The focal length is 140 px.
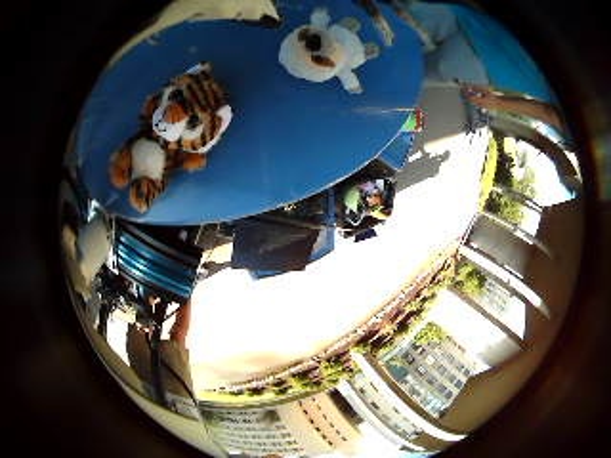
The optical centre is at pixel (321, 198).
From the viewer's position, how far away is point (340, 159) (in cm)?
25.3

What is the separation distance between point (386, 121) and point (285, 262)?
0.63m

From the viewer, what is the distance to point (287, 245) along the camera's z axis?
0.58 m

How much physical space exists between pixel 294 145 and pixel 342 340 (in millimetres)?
4432

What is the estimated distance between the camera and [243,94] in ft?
0.48

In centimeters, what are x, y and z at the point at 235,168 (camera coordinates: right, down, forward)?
(-11.9, -6.2, 18.3)

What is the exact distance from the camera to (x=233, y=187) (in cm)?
19.2

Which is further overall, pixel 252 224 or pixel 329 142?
pixel 252 224

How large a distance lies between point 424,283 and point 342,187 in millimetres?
5804

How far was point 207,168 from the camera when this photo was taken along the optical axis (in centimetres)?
16.3

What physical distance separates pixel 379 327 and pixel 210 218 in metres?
5.56

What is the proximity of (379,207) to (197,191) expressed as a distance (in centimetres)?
109.9

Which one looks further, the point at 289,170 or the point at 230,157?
the point at 289,170

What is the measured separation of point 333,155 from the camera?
243 mm

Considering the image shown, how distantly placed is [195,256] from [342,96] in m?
0.42

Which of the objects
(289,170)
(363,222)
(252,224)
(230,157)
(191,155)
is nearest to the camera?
(191,155)

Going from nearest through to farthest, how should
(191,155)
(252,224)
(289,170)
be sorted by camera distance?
(191,155), (289,170), (252,224)

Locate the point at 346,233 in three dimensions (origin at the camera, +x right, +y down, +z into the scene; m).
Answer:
(0.196, 0.153, 0.993)

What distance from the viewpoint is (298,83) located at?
0.556 feet

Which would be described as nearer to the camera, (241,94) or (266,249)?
(241,94)

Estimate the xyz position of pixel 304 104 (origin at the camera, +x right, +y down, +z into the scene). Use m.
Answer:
(-0.022, -0.167, 0.187)

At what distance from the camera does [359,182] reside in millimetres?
885

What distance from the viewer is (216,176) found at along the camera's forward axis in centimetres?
17.3
